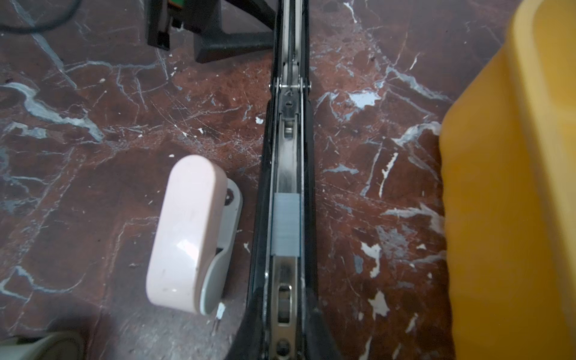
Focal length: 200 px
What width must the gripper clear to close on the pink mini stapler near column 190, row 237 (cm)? 3.9 centimeters
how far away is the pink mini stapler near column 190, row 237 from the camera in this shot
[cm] 8.6 centimeters
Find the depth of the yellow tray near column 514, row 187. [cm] 6.9 centimeters
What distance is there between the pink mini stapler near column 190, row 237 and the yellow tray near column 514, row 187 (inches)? 4.8 inches
